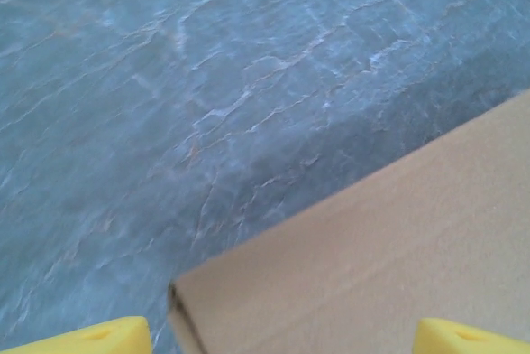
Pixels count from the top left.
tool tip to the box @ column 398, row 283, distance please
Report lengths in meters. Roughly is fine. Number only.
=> 0.09
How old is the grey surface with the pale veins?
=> The photo can't show how old that surface is.
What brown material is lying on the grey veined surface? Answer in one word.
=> Cardboard
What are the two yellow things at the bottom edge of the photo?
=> The gripper's fingers
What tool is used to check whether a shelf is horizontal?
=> A spirit level
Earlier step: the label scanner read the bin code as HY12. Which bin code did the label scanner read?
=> The label scanner read the bin code HY12.
